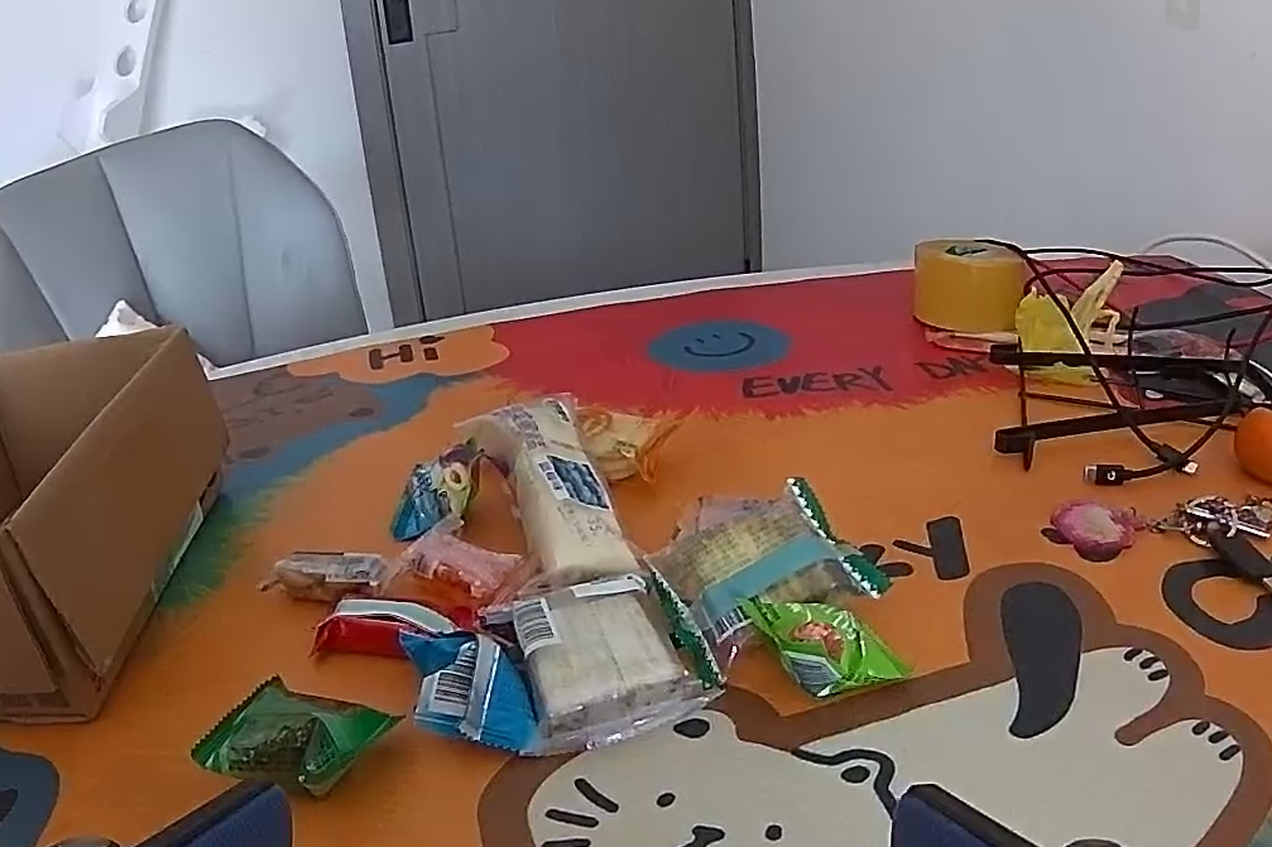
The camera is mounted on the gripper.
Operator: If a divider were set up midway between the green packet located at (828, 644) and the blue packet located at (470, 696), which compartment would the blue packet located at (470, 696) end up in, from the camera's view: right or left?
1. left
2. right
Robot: 1. left
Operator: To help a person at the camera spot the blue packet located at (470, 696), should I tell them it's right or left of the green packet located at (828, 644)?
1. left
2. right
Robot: 1. left
